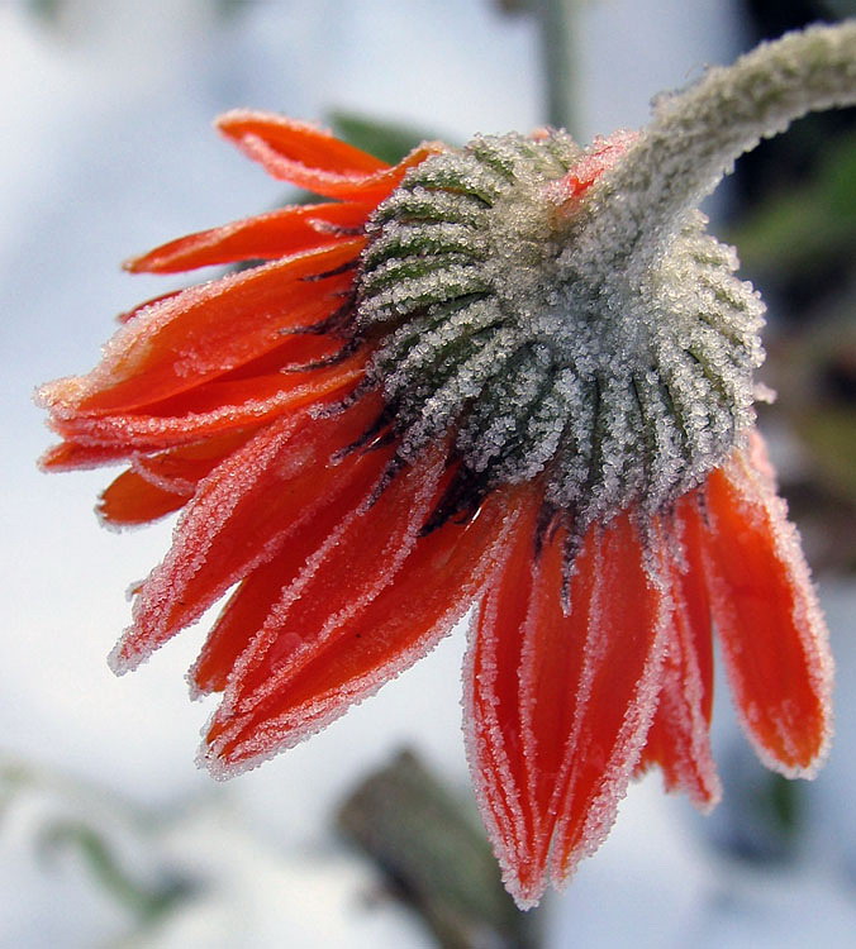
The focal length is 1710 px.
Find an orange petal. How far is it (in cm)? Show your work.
Pixel: (505, 711)
Opposite edges: (521, 901), (532, 491)
Size in pixels = √((532 - 521)² + (901 - 491)²) = 410 px
Real size ≈ 2.1 cm
Distance = focal length × real size / size in pixels = 1710 × 2.1 / 410 = 8.8 cm
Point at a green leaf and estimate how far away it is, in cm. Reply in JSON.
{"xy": [377, 134], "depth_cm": 12.8}
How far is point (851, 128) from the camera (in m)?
0.188
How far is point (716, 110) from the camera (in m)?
0.079
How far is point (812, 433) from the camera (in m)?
0.181
